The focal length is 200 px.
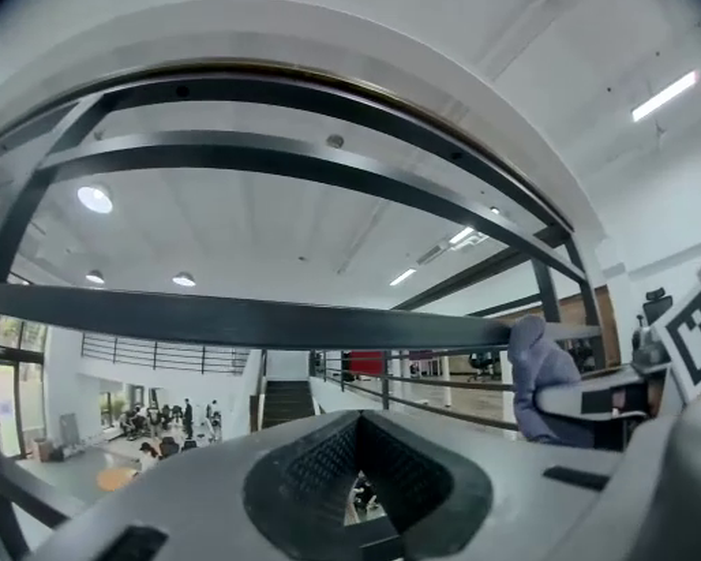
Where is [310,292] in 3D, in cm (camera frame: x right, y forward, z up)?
(-129.5, 659.0, -38.4)

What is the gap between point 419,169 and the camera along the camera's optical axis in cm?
318.1

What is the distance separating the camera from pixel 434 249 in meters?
4.428

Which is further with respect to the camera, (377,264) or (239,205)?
(377,264)

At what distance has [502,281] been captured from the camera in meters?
4.253

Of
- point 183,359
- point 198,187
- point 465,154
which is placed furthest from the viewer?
point 183,359

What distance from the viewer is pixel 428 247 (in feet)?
17.325

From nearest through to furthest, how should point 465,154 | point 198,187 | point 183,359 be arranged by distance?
point 465,154, point 198,187, point 183,359

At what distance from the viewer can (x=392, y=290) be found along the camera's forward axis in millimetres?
7363

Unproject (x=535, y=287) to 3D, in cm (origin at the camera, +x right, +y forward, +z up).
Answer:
(386.4, 345.0, -3.0)

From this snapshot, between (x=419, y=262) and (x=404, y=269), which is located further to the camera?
(x=404, y=269)

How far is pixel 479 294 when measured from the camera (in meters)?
4.845

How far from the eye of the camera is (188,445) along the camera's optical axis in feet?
11.468

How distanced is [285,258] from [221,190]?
2.964m

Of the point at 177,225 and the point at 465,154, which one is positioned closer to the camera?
the point at 465,154

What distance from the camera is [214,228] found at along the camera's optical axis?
4.723 meters

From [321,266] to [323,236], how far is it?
1668mm

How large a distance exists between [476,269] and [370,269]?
572.3 cm

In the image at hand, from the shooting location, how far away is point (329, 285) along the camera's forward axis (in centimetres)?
681.5

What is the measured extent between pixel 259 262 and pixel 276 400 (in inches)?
160.84

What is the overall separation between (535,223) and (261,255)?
7265 millimetres

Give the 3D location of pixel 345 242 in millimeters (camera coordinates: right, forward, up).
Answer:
(-129, 5542, 1026)

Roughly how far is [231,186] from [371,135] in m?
2.757
